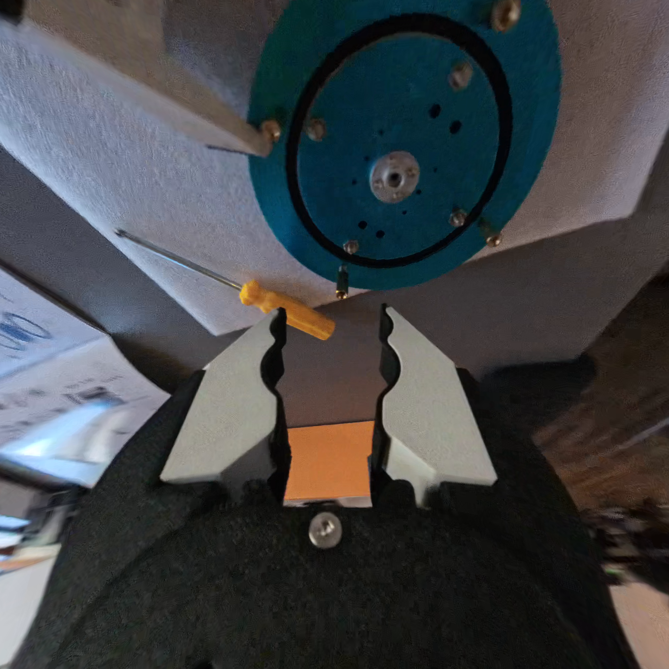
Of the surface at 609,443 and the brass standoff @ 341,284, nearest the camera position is the brass standoff @ 341,284.
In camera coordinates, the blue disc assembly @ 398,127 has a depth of 10.5 centimetres.
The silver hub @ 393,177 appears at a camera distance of 11.8 centimetres.
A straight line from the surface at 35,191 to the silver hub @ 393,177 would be 18.3 centimetres long.
